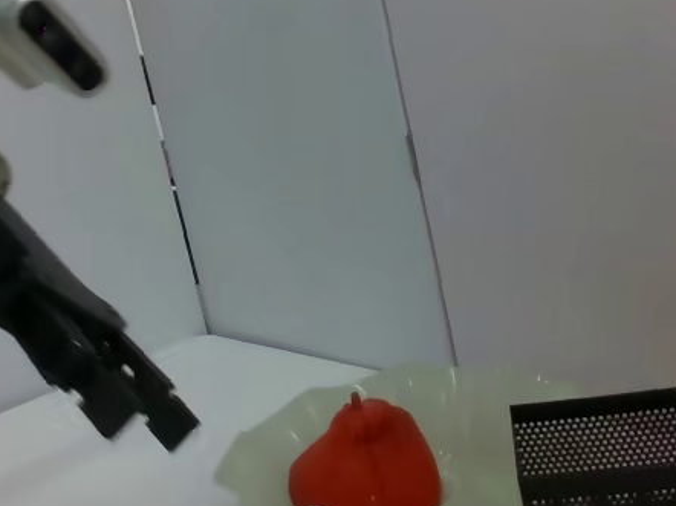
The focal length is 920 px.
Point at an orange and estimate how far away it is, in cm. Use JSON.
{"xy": [367, 467], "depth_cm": 53.2}
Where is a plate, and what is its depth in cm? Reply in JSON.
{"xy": [248, 460], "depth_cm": 56.6}
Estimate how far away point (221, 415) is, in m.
0.799
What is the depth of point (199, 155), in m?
0.966
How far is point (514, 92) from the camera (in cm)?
60.3
